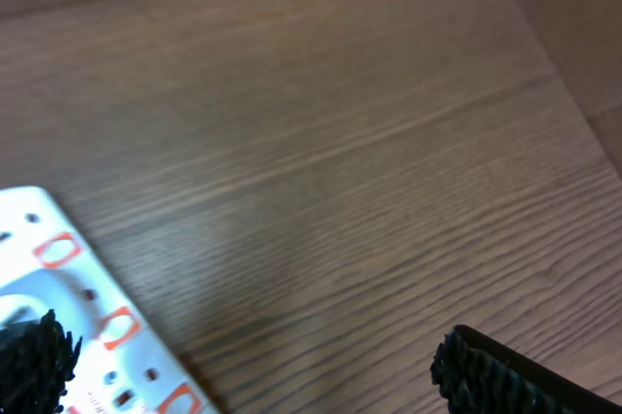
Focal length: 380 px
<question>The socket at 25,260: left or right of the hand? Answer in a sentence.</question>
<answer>Compared with the jaws, the socket at 25,260 is off to the left.</answer>
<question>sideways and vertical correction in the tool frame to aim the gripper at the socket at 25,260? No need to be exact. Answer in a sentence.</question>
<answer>The in-plane displacement from the gripper axis to the socket at 25,260 amounts to 13cm to the left and 4cm down.</answer>
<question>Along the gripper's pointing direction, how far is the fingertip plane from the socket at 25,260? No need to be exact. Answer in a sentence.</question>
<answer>To be level with the socket at 25,260, the gripper must still advance 10cm.</answer>
